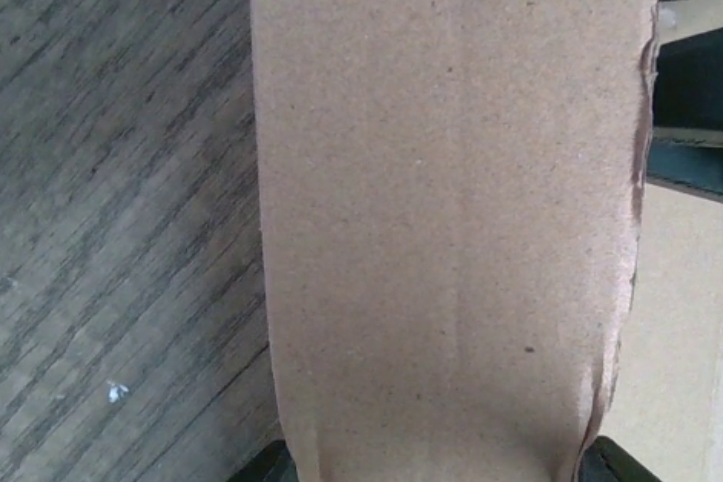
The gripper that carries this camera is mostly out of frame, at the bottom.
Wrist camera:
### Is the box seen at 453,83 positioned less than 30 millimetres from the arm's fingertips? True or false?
False

